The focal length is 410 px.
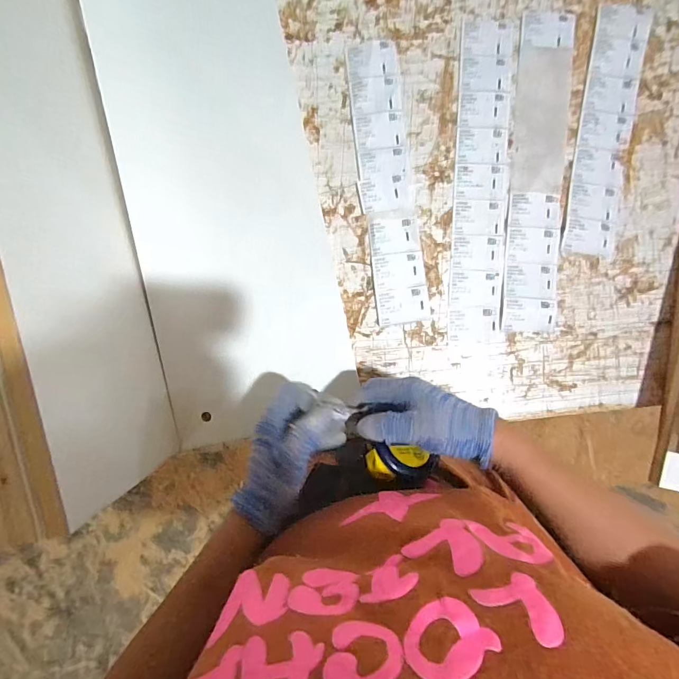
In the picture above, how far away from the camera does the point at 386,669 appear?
16.8 cm

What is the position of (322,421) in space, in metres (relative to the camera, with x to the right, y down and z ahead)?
(-0.015, 0.070, 0.350)

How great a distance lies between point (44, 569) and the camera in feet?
4.29

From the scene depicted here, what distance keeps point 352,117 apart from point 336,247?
152 millimetres

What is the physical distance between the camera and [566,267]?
48.0cm

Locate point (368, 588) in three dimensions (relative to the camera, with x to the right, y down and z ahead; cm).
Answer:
(1.5, 13.0, 21.4)

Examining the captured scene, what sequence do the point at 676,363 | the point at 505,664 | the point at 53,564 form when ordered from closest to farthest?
the point at 505,664
the point at 676,363
the point at 53,564

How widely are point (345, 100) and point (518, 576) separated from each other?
1.625 ft

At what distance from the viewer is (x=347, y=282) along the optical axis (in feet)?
1.59

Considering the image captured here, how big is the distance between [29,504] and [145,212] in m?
0.32

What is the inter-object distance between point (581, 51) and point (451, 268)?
0.956 feet

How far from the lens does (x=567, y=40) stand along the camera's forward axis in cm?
47.7

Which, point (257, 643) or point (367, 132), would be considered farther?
point (367, 132)

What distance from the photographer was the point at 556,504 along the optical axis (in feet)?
1.04

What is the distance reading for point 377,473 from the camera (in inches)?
13.72

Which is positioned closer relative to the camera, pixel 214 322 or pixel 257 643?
pixel 257 643

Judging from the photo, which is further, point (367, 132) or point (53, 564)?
point (53, 564)

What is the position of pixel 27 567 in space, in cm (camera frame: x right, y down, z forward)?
(-100.0, 73.0, 131.0)

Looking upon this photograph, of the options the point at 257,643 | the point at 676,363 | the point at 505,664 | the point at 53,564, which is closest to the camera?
the point at 505,664

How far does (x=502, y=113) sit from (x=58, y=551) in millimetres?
1623

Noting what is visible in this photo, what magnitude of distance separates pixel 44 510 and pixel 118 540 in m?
1.25

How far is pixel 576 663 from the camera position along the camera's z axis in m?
0.16

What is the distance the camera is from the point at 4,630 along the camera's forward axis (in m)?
1.37
